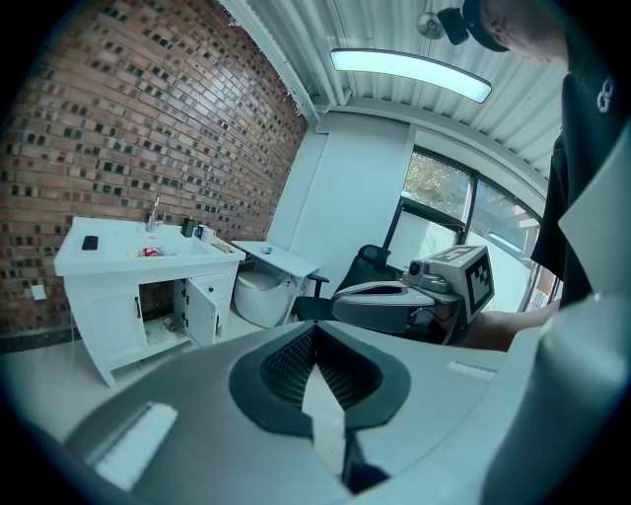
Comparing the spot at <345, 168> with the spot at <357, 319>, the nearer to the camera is the spot at <357, 319>.
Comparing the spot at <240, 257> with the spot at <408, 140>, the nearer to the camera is the spot at <240, 257>.
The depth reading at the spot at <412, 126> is 1.29 meters.
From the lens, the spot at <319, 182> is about 1.69 meters away.
